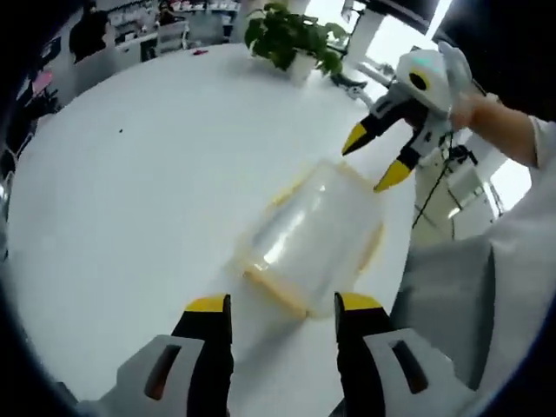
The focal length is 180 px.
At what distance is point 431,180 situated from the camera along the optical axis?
217.1cm

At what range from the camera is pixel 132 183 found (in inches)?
8.19

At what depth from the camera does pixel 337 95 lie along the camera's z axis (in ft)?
1.940

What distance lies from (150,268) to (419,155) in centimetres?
33.7

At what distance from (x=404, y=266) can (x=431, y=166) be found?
11.263ft

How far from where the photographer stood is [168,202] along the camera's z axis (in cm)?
21.3

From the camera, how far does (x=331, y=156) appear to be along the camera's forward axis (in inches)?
13.96

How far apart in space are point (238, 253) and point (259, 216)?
0.057 meters

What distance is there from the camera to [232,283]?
0.190 m

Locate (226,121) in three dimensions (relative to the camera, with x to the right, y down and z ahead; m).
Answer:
(-0.113, -0.177, 0.327)

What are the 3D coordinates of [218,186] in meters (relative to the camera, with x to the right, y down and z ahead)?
(-0.091, -0.033, 0.249)

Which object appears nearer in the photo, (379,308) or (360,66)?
(379,308)

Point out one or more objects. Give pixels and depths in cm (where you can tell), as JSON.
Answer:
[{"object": "clear plastic container", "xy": [308, 240]}, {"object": "potted plant", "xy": [292, 35]}, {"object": "white table", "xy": [130, 192], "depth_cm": 20.1}]

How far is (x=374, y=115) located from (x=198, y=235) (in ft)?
0.885

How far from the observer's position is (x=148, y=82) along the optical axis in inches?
14.24

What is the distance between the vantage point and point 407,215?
34.0 cm

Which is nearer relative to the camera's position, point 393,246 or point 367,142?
point 367,142

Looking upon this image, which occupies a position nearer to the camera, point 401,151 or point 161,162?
point 401,151
